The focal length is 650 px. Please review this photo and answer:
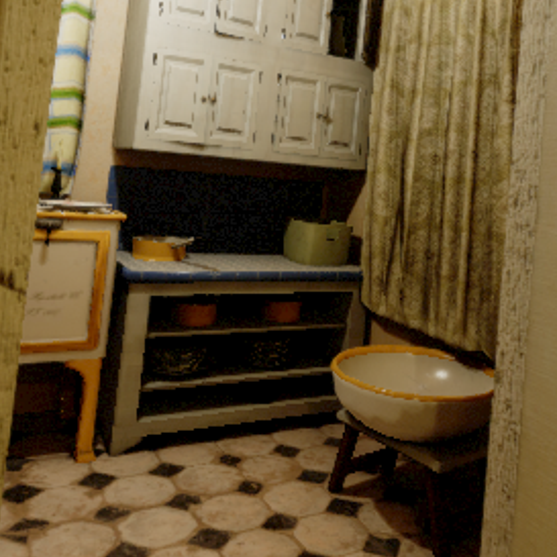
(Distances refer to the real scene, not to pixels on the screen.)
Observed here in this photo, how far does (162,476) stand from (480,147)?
6.34 feet

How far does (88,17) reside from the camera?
3.28 m

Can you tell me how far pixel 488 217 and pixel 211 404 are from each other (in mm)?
1694

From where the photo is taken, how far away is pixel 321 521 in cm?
276

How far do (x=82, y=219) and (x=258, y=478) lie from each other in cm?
134

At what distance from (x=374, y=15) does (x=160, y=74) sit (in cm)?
129

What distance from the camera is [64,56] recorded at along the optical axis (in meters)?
3.23

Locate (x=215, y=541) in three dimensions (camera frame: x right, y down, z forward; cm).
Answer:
(-20, 88, 261)

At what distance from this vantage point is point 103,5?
3.37 m

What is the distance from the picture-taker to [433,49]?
2.93m

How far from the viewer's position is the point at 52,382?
369 centimetres

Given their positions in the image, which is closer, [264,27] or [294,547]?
[294,547]

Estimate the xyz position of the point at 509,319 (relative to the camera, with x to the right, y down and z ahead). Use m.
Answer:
(0.58, 0.09, 1.62)

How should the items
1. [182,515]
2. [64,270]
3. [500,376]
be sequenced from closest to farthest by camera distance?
[500,376], [182,515], [64,270]

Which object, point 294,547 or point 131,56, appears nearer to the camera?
point 294,547

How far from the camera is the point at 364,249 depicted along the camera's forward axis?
357 cm

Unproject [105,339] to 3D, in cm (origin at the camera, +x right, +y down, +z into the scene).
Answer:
(-74, 23, 311)

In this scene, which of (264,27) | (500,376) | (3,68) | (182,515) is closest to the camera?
(3,68)

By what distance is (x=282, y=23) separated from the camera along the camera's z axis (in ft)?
10.8

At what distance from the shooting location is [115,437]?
10.6 feet

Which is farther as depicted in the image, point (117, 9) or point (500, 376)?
point (117, 9)

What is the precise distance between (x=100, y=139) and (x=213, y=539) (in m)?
2.00

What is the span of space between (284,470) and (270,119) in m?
1.67
